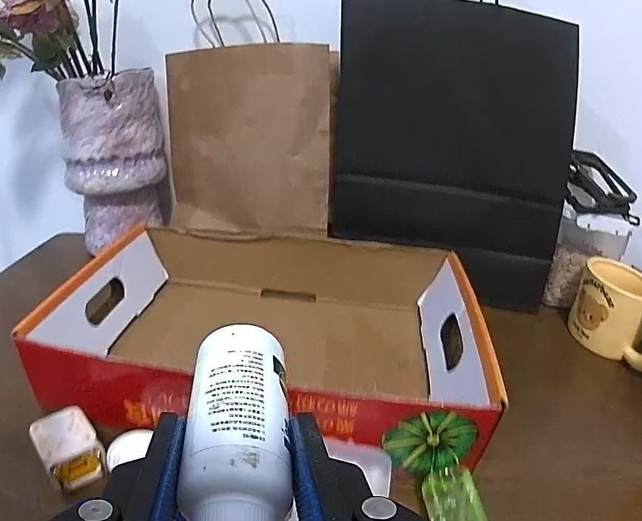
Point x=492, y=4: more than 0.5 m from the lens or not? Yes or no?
No
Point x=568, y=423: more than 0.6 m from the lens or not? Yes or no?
No
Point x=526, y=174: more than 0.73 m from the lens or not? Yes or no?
No
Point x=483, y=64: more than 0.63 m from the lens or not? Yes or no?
No
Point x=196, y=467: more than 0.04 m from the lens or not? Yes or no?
Yes
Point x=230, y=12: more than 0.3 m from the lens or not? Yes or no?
Yes
